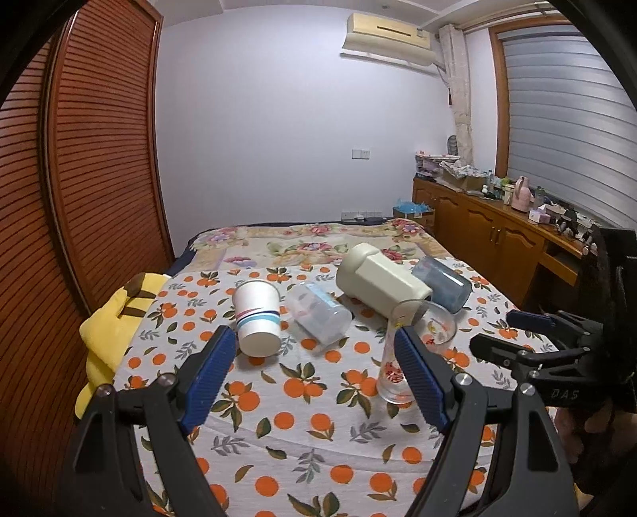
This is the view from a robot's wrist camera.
[request] What's the spatial distance between the surface at x=344, y=65 and the surface at x=237, y=430?
[A] 1.20 m [B] 0.29 m [C] 2.44 m [D] 0.59 m
[reply] C
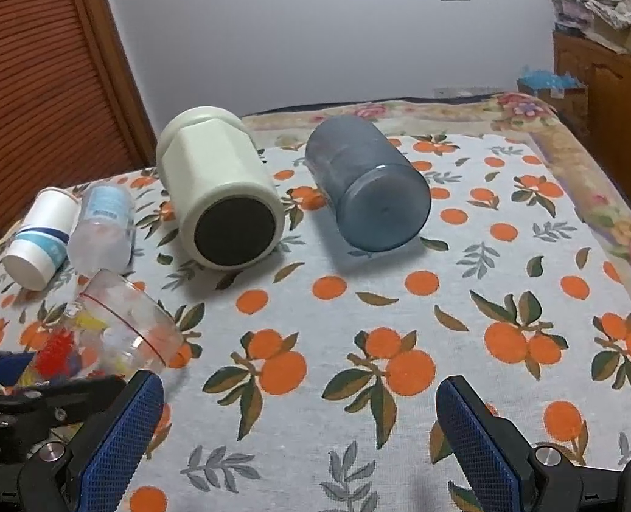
[request] What's the spatial distance between the surface at x=541, y=429 and the surface at x=294, y=388?
[A] 0.30 m [B] 0.19 m [C] 0.12 m [D] 0.08 m
[reply] C
